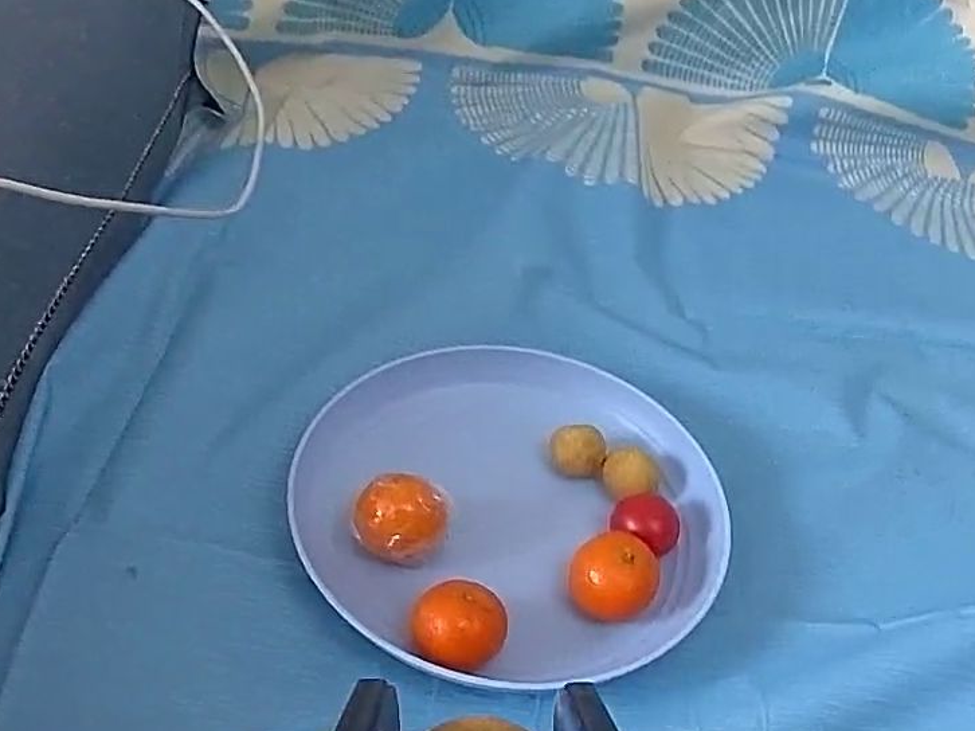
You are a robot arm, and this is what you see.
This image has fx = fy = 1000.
### Of the left or right border of the picture, which does the small red tomato at (639, 513) sit nearer to?
right

### Which way should the gripper drift, left or right, to steer clear of the small red tomato at (639, 513)?
left

